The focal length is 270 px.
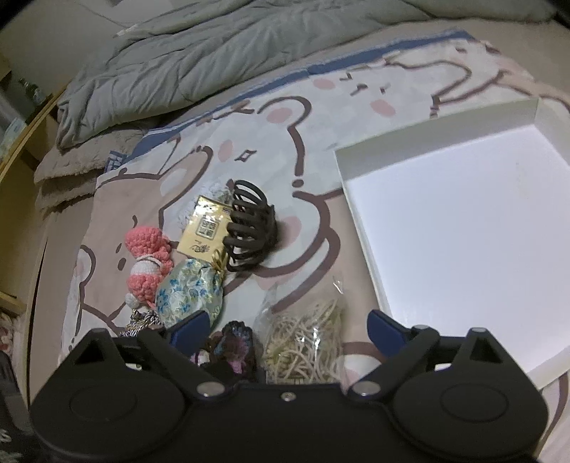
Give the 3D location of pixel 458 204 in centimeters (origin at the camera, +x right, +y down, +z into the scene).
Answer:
(17.3, -4.5, 23.2)

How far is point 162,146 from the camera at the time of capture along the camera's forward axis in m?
0.49

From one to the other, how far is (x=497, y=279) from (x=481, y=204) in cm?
8.1

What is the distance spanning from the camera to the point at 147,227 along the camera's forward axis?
1.064ft

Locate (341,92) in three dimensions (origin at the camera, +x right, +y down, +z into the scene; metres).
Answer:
(0.085, -0.260, 0.383)

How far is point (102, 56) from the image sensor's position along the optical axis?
1.857ft

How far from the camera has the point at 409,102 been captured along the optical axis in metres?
0.32

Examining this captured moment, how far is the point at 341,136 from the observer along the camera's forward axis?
1.104 ft

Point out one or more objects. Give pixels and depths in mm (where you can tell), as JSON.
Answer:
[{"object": "empty white box", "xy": [358, 221]}, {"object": "rumpled grey duvet", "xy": [178, 53], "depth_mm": 541}]

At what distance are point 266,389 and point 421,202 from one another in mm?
253

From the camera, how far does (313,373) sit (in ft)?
0.60

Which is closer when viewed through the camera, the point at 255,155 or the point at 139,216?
the point at 255,155

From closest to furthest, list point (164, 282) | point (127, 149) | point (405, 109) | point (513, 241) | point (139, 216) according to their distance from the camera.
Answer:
point (513, 241) → point (164, 282) → point (405, 109) → point (139, 216) → point (127, 149)

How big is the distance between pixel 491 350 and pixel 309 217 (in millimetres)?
247

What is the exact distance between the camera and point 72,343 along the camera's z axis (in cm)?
34.0

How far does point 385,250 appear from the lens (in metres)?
0.24

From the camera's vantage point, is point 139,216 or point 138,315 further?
point 139,216

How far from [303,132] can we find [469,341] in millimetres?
359
